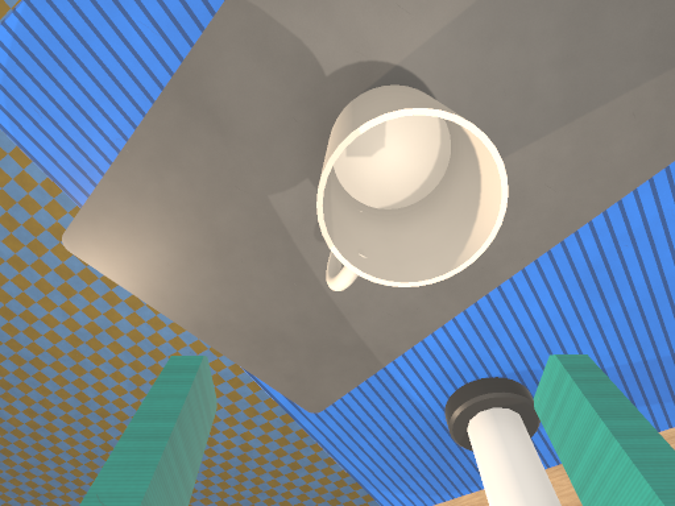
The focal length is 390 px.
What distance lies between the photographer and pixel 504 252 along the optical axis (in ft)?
1.056

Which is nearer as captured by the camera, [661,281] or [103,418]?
[661,281]

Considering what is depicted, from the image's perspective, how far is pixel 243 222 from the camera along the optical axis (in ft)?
1.037

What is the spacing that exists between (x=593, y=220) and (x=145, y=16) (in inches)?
13.95

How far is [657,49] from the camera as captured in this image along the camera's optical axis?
0.251 m

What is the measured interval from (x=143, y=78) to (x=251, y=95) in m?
0.075

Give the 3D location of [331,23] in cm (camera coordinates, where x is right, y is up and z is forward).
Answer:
(-0.4, 14.6, 24.9)

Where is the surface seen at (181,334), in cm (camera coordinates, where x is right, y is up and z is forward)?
(-52.1, -27.1, 130.8)

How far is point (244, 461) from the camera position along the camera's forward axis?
1617 mm

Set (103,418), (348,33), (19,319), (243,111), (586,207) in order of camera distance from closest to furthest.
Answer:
(348,33), (243,111), (586,207), (19,319), (103,418)

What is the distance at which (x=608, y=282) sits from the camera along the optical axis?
335 millimetres

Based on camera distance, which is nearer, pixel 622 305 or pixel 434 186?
pixel 434 186

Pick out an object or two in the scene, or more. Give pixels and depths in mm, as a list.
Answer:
- mug (406, 191): 296 mm

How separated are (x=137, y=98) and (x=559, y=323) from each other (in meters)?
0.393

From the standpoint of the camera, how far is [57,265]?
119.6 centimetres

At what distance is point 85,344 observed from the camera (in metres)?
1.343

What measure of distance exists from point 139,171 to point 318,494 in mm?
1801

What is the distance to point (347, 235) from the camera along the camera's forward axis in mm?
231
